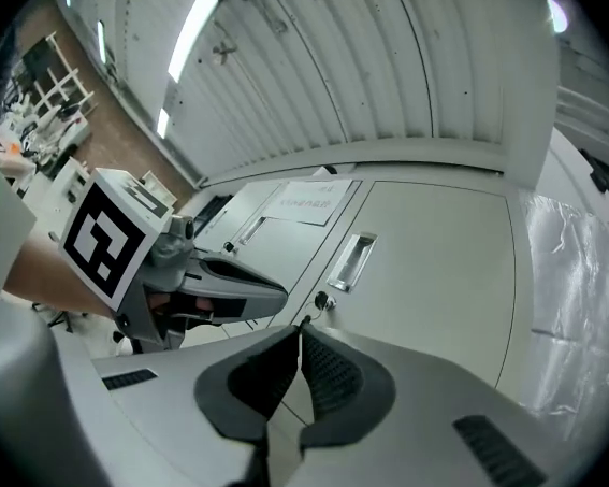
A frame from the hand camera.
The image puts the door handle seen at (353, 259) at a depth of 0.247 m.
The image puts point (415, 129) at a depth of 0.944 m.
The image puts point (379, 327) at a depth of 0.174 m.
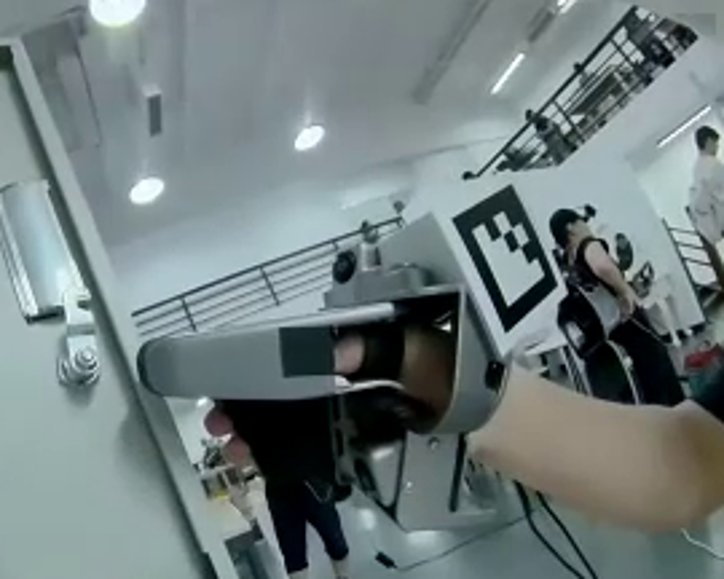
The image puts point (478, 355) at a depth of 0.181 m.
The image puts point (191, 494) at a depth of 0.161 m.
The image puts point (119, 419) at a depth of 0.162 m.
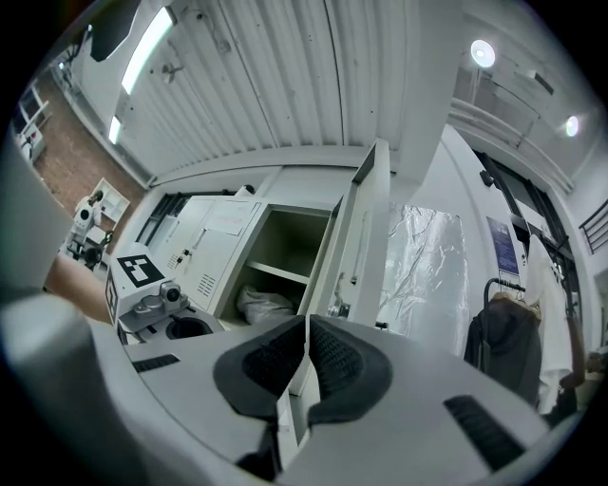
The image puts point (384, 156) at a depth of 0.196 m.
The image puts point (253, 271) at a depth of 0.494 m.
The image puts point (363, 118) at a depth of 0.926 m.
